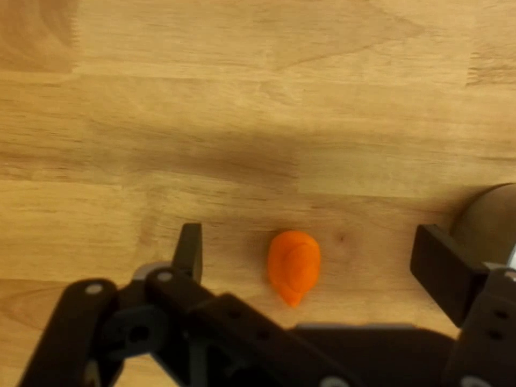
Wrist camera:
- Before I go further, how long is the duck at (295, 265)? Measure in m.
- 0.053 m
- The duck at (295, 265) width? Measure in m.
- 0.037 m
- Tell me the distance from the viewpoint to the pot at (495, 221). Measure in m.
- 0.244 m
